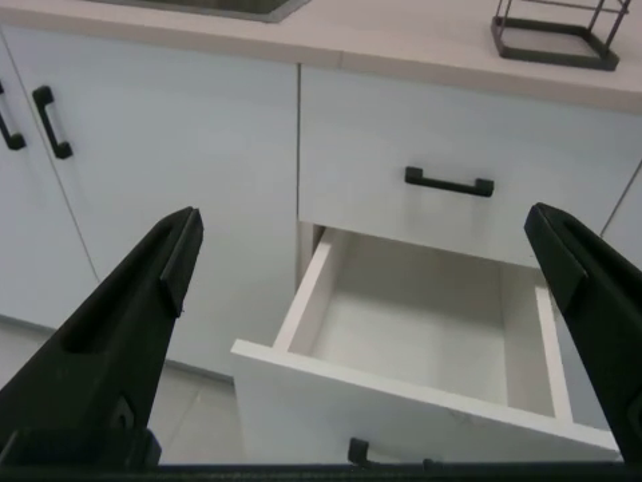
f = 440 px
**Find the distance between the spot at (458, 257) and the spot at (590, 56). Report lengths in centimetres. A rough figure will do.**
~42 cm

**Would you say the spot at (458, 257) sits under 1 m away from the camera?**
Yes

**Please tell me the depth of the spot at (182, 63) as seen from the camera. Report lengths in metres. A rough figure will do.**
~0.51 m

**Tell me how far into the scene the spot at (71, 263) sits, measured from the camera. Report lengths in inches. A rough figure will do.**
~31 in

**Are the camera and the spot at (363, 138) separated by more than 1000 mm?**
No

